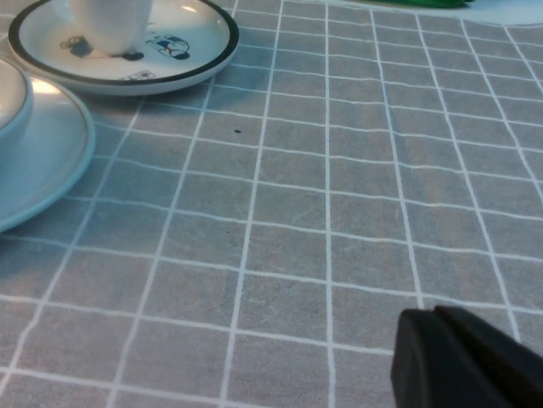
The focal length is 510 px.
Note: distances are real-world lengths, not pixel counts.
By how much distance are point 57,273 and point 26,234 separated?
0.04 m

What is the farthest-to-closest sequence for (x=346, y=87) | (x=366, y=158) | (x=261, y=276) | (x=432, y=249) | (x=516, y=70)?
1. (x=516, y=70)
2. (x=346, y=87)
3. (x=366, y=158)
4. (x=432, y=249)
5. (x=261, y=276)

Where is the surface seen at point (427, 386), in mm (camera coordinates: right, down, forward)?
(28, 33, 94)

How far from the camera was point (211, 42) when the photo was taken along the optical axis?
0.47 meters

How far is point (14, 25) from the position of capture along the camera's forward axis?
16.72 inches

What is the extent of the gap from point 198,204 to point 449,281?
15.8cm

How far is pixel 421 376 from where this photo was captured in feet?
0.32

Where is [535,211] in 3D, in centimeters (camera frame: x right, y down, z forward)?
(17.9, 0.5, 36.0)

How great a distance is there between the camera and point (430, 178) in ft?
1.23

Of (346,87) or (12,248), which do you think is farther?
(346,87)

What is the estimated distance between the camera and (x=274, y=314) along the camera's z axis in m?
0.27

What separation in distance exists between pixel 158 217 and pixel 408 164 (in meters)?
0.19

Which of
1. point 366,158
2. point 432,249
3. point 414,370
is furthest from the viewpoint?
point 366,158

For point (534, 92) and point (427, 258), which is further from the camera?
point (534, 92)

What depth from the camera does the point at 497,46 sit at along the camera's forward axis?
54.6 cm

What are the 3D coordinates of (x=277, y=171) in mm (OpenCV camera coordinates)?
(4, -23, 360)

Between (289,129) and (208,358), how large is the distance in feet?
0.68

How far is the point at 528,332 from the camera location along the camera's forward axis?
0.28 meters

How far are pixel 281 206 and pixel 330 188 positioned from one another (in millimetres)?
40

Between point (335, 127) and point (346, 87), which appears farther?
point (346, 87)

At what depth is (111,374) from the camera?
0.24 metres

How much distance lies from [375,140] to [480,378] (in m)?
0.32

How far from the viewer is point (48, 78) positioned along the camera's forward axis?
0.38 meters
